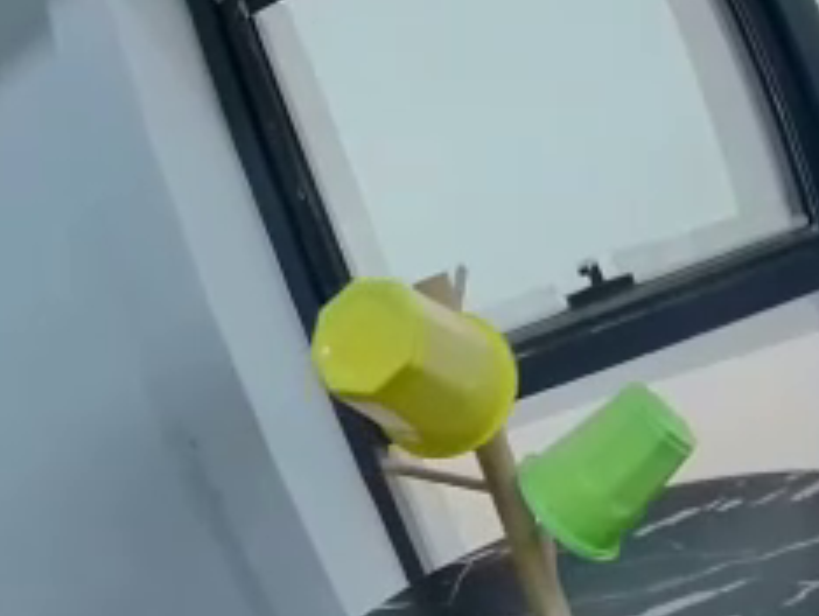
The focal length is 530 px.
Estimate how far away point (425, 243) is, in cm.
89.5
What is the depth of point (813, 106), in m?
0.697
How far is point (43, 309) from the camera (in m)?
0.579
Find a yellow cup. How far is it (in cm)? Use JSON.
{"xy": [418, 365], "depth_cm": 18.6}
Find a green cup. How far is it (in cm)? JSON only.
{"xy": [607, 470], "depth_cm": 25.1}
